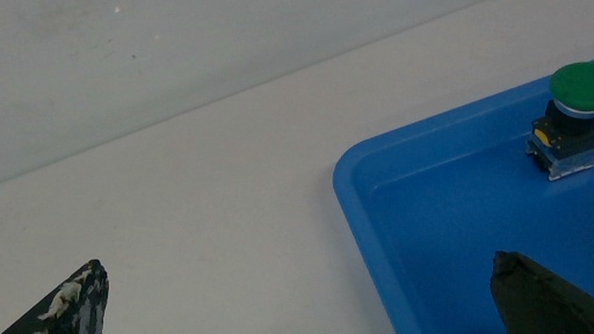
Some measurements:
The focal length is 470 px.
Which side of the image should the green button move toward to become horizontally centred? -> left
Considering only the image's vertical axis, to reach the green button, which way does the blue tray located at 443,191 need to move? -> up
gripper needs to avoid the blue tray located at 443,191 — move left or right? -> left
